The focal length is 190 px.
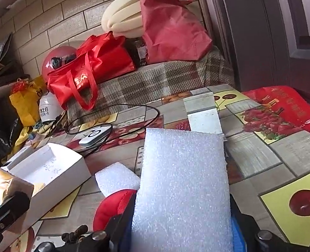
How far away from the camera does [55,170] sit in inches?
15.67

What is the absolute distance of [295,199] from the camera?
5.92 inches

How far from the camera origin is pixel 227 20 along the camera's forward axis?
2.115 ft

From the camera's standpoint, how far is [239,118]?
1.195ft

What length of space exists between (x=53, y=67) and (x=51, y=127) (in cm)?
29.3

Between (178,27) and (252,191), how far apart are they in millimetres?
655

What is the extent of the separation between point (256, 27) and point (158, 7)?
38.7 cm

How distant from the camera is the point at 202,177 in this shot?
0.10 metres

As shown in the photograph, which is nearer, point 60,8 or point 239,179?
point 239,179

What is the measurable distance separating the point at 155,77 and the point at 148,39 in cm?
15.8

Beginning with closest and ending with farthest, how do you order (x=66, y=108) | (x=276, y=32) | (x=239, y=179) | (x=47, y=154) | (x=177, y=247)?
(x=177, y=247) → (x=239, y=179) → (x=47, y=154) → (x=276, y=32) → (x=66, y=108)

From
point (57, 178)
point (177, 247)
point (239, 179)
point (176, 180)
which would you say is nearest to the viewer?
point (177, 247)

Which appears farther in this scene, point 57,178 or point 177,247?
point 57,178

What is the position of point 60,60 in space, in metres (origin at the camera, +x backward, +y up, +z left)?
(-0.856, 0.333, 0.480)

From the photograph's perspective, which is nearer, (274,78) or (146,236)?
(146,236)

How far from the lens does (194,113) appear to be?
34.5 cm

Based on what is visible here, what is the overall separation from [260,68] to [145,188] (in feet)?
2.51

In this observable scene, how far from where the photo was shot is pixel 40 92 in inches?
38.21

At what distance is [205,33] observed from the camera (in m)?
0.64

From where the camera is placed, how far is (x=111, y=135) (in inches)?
20.18

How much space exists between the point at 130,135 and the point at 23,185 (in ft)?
1.08

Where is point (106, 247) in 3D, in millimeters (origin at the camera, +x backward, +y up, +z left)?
(-68, -50, 22)

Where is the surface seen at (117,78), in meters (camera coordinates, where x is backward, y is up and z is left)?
(-0.770, 0.195, 0.154)
